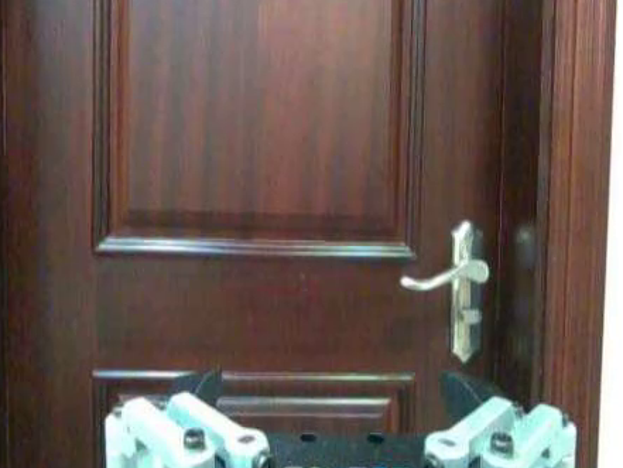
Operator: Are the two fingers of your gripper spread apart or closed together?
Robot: The two fingers are spread apart.
Operator: How far away from the viewer does the spot at (98, 110) sit, in centimetres? Number only.
Robot: 60.0
Operator: What distance separates the spot at (218, 183) from the camera, in centimetres? Number only.
Robot: 62.0
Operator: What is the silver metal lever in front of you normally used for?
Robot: It is a handle used for opening and closing a door.
Operator: Nearer to camera: the spot at (497, 465), or the spot at (92, 235)?
Robot: spot at (497, 465)
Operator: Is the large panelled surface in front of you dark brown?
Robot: Yes, it is dark brown.
Operator: How far does the door at (260, 98) lie from the point of view of this shot, in centimetres? Number only.
Robot: 61.7
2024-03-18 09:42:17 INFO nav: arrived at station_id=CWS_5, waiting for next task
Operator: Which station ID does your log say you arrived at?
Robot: CWS_5
